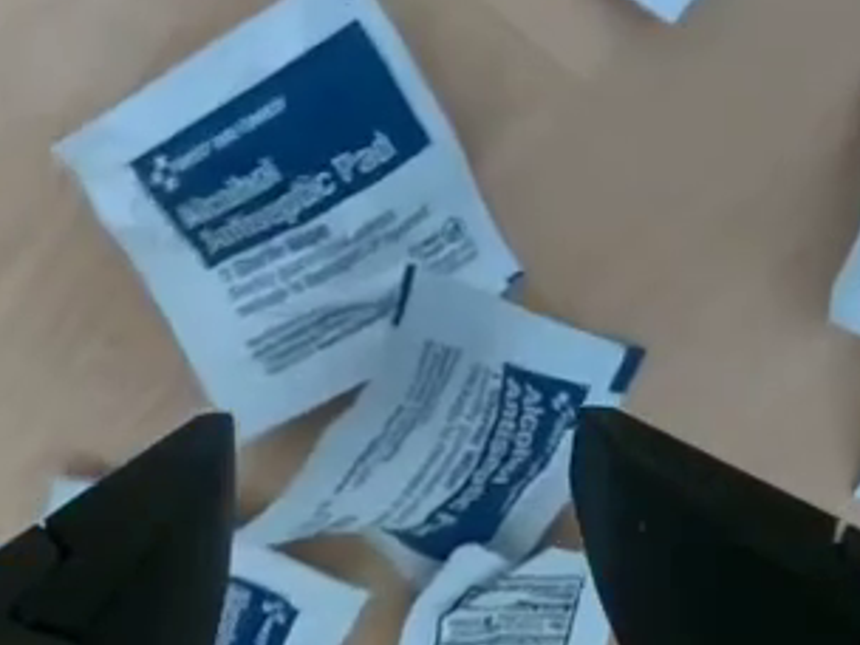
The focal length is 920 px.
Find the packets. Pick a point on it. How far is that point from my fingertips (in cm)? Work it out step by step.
Where the fingertips would meet: at (400, 445), depth ≈ 10.9 cm
Packets: at (287, 199), depth ≈ 12.5 cm
Forward = object depth - fingertip depth = 12.5 - 10.9 = 1.6 cm
Right of the fingertips ≈ -1.4 cm
Down from the fingertips ≈ -3.1 cm
Straight-line distance = sqrt(forward^2 + right^2 + down^2) = sqrt(1.6^2 + (-1.4)^2 + (-3.1)^2) = 3.8 cm
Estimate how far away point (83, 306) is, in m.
0.130
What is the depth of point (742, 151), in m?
0.122
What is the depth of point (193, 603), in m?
0.083
